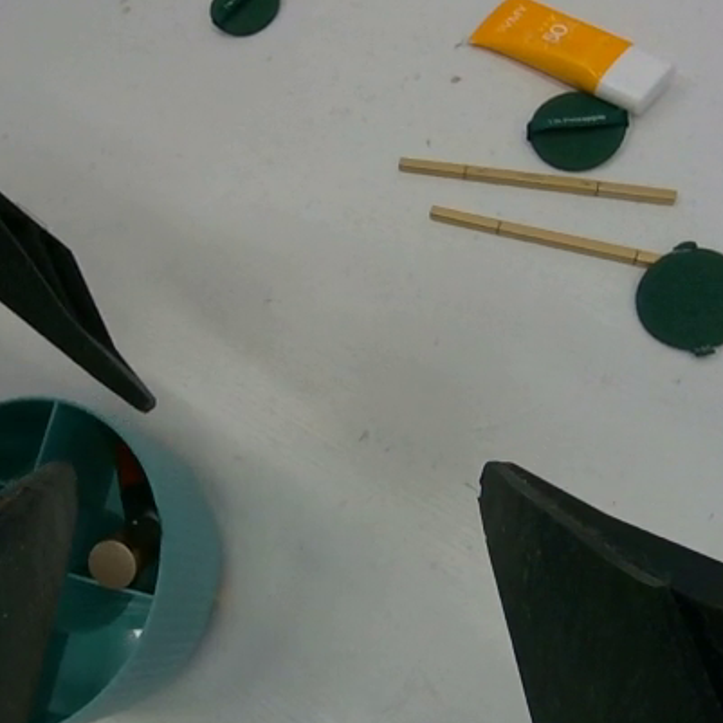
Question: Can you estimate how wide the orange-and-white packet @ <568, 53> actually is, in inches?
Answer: Looks like 1.4 in.

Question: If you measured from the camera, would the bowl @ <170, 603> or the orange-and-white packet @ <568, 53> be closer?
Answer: The bowl is nearer.

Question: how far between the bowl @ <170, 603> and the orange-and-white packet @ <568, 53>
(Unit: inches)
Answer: Approximately 14.5 in.

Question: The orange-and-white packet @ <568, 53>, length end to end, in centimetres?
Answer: That's around 11.7 cm.

